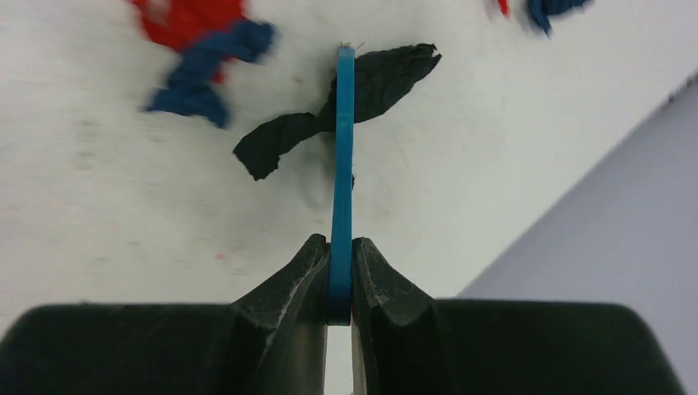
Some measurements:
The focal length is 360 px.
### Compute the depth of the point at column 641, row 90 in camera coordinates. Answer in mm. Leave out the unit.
376

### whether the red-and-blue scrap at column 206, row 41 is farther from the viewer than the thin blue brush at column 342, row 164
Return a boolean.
true

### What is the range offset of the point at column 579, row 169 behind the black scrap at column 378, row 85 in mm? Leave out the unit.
184

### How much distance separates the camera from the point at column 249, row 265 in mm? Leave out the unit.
264

